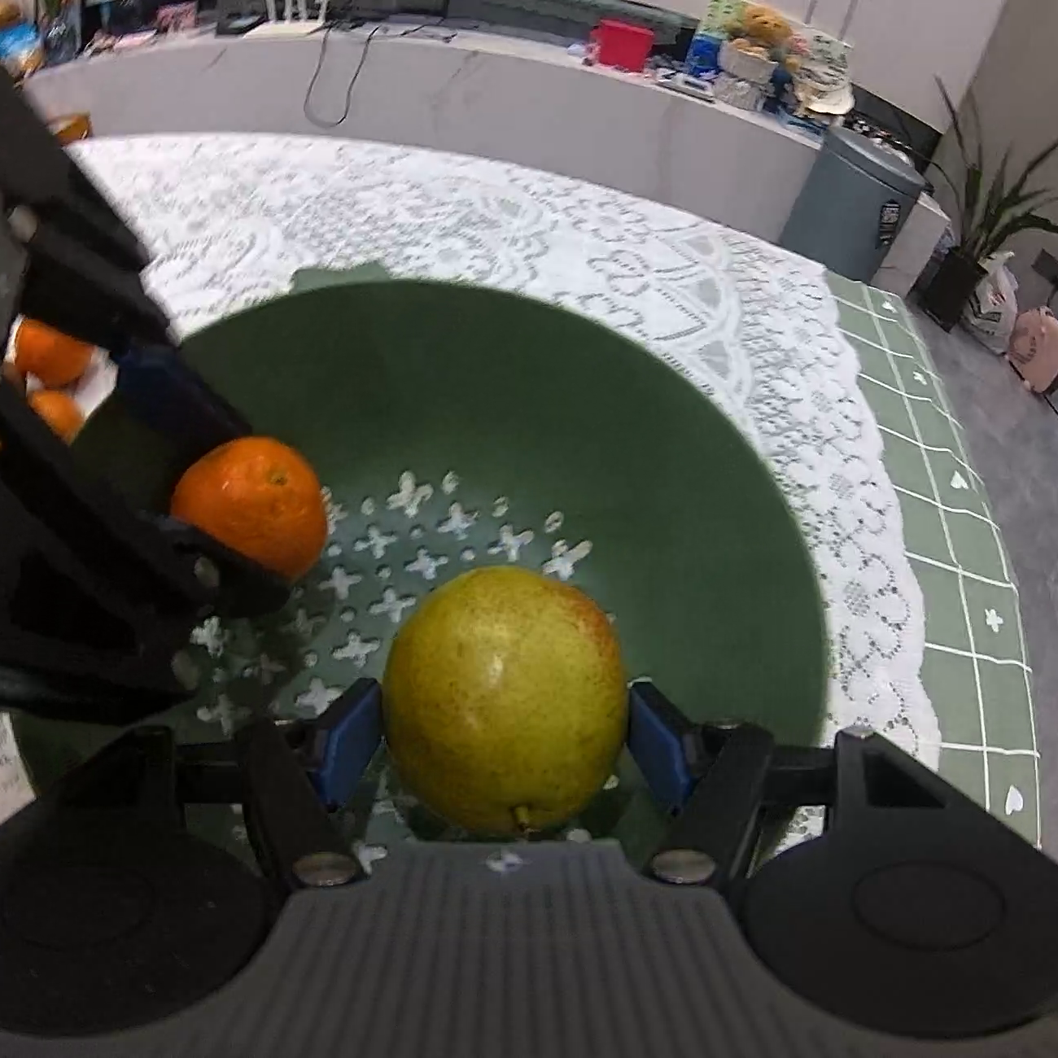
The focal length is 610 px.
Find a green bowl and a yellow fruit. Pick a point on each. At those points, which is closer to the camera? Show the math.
Green bowl: at (472, 427), depth ≈ 21.5 cm
Yellow fruit: at (504, 677), depth ≈ 11.8 cm
Depths: 11.8 < 21.5
Closer: yellow fruit
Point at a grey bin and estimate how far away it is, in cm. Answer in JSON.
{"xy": [861, 192], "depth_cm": 95.9}
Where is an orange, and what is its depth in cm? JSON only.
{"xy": [251, 494], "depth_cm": 15.0}
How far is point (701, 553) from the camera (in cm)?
17.9
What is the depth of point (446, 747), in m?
0.117
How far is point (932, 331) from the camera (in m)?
1.320
